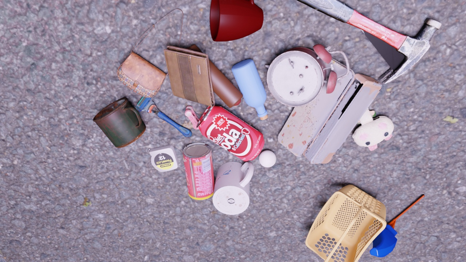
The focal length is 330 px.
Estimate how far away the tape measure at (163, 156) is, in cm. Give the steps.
Endpoints: (151, 161), (176, 156)
Real size ≈ 6.4 cm
Size in pixels = √((176 - 151)² + (161 - 156)²) = 25 px
Distance from the camera = focal length × real size / size in pixels = 330 × 6.4 / 25 = 84.5 cm
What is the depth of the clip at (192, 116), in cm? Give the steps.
Endpoints: (186, 107), (198, 128)
Real size ≈ 5.6 cm
Size in pixels = √((198 - 186)² + (128 - 107)²) = 24 px
Distance from the camera = focal length × real size / size in pixels = 330 × 5.6 / 24 = 77.0 cm
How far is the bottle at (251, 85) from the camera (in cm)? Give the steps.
Endpoints: (240, 61), (264, 119)
Real size ≈ 13.2 cm
Size in pixels = √((264 - 240)² + (119 - 61)²) = 63 px
Distance from the camera = focal length × real size / size in pixels = 330 × 13.2 / 63 = 69.1 cm
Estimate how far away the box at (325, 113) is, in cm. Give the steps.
Endpoints: (351, 70), (293, 154)
Real size ≈ 22.1 cm
Size in pixels = √((351 - 293)² + (154 - 70)²) = 102 px
Distance from the camera = focal length × real size / size in pixels = 330 × 22.1 / 102 = 71.5 cm
